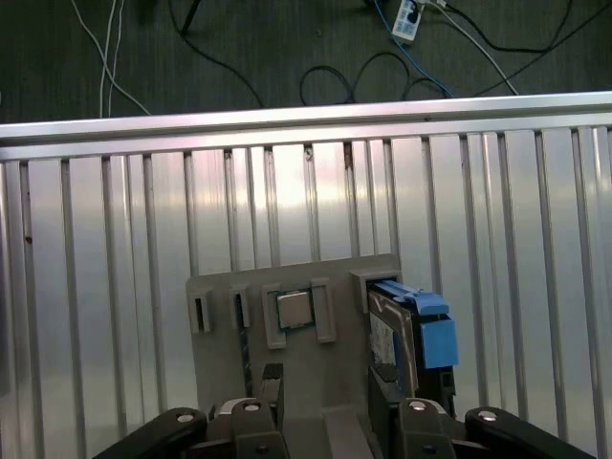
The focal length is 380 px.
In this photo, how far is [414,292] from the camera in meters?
0.245

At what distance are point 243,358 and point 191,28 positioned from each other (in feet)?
3.959

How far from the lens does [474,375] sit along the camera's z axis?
0.380 meters

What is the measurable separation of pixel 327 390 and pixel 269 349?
69 mm

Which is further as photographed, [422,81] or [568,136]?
[422,81]

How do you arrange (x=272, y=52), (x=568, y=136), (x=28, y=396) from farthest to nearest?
(x=272, y=52), (x=568, y=136), (x=28, y=396)

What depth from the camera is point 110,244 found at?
1.224 feet

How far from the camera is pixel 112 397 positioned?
0.365 m

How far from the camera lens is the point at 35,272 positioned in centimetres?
36.6

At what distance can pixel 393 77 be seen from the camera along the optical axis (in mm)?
1242

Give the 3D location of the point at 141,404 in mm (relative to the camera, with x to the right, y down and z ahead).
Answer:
(-159, 167, 367)

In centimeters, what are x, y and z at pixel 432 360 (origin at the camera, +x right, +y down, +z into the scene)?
(7.4, 7.3, 21.8)

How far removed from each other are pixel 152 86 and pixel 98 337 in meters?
1.061

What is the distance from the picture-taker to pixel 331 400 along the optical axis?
0.366 m

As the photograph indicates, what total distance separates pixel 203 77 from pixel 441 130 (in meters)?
1.030

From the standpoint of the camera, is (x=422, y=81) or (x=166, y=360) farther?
(x=422, y=81)

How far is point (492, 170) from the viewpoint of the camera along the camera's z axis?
0.387 m

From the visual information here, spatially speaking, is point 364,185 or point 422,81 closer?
point 364,185

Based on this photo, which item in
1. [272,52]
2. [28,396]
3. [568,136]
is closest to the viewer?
[28,396]

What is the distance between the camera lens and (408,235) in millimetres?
382

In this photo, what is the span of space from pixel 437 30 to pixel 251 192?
3.905ft

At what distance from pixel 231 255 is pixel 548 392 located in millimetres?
350

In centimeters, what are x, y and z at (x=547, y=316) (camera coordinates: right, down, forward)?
(24.9, 8.5, 38.4)
